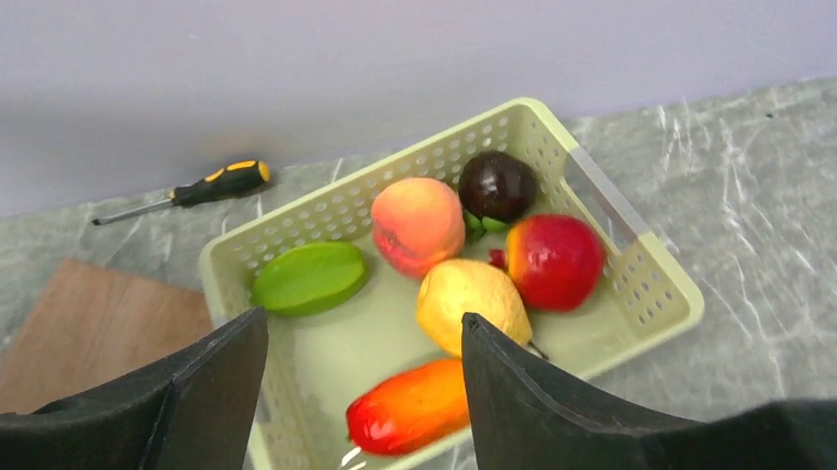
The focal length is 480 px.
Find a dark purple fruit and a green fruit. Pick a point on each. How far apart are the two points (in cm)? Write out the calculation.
Dark purple fruit: at (497, 182), depth ≈ 37.6 cm
Green fruit: at (310, 278), depth ≈ 38.6 cm
Gap in the image plane ≈ 16.7 cm
Depth gap = 38.6 - 37.6 = 1.0 cm
Straight-line distance = √(gap in the image plane² + depth gap²) = √(16.7² + 1.0²) = 16.7 cm
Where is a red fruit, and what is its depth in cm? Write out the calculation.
Position in the image: (555, 260)
Opposite edges: (505, 263), (605, 263)
Apparent size = 605 - 505 = 100 px
Real size ≈ 7.0 cm
Distance from the camera = focal length · real size / apparent size = 480 · 7.0 / 100 = 33.6 cm
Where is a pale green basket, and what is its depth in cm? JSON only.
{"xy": [437, 142], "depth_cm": 37.9}
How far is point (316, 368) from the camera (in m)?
0.396
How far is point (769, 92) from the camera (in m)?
0.437
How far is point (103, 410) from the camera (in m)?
0.071
